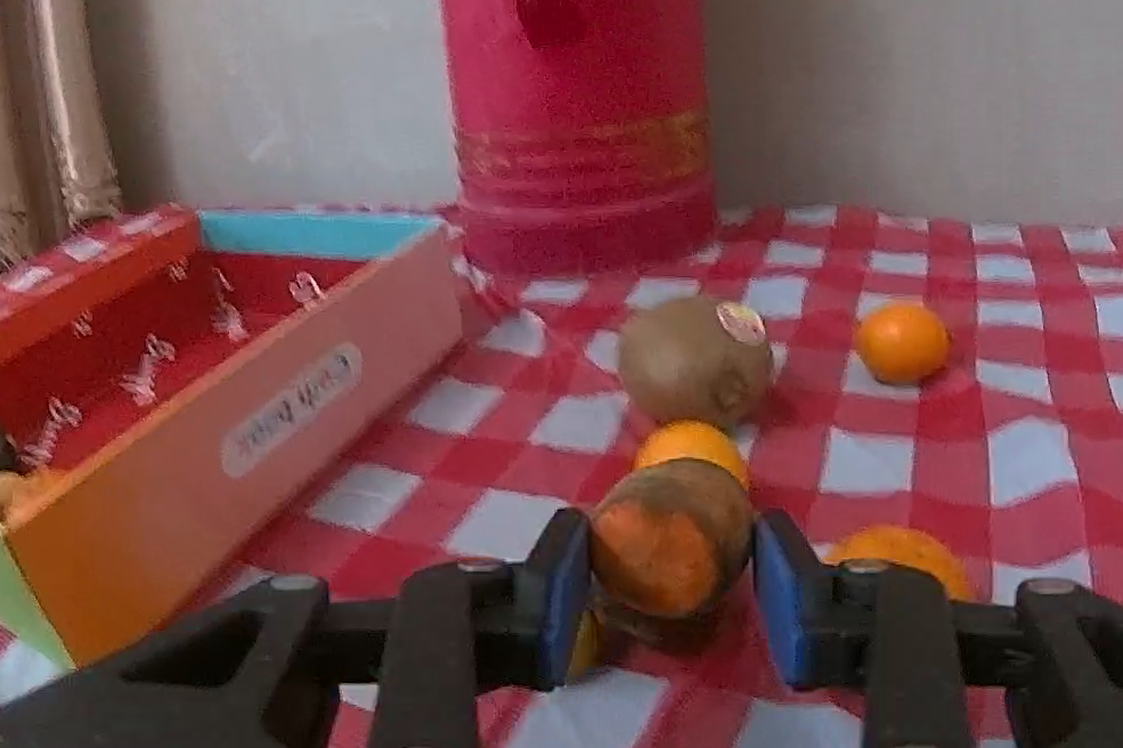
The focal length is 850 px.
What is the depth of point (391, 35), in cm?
61.0
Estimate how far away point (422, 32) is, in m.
0.601
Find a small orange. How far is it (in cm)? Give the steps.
Position in the image: (900, 339)
Edge pixels: (867, 366), (939, 318)
Apparent size = √((939 − 867)² + (366 − 318)²) = 87 px
True size ≈ 3.4 cm
Depth = focal length × true size ÷ apparent size = 850 × 3.4 ÷ 87 = 33.2 cm
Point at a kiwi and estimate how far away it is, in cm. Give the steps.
Position in the image: (697, 354)
Edge pixels: (618, 355), (773, 366)
Apparent size = √((773 − 618)² + (366 − 355)²) = 155 px
True size ≈ 5.7 cm
Depth = focal length × true size ÷ apparent size = 850 × 5.7 ÷ 155 = 31.3 cm
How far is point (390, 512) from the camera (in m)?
0.276
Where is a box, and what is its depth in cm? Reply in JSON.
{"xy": [253, 380], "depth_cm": 25.7}
